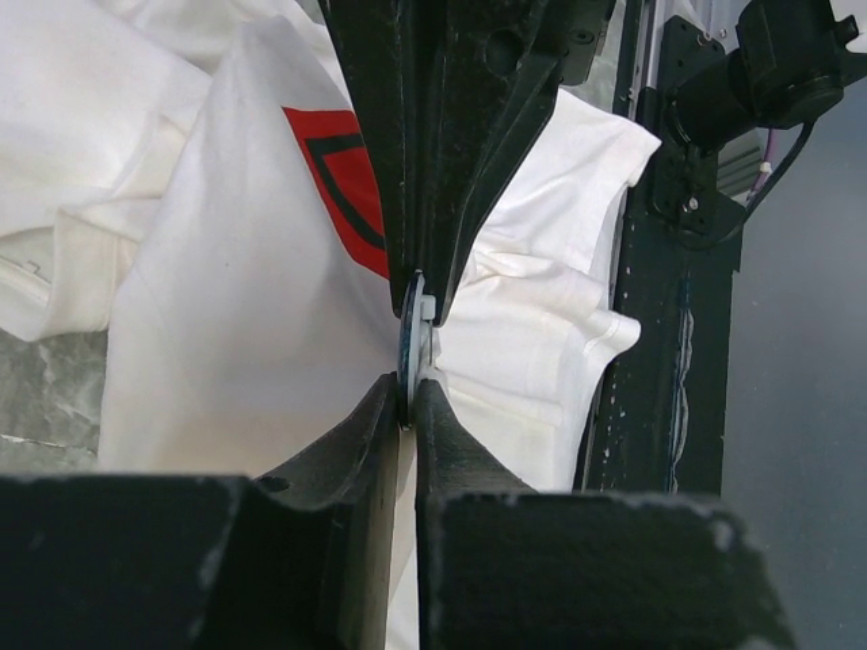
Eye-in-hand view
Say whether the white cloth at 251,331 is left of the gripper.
Yes.

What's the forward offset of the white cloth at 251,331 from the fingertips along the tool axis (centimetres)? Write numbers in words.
Three centimetres.

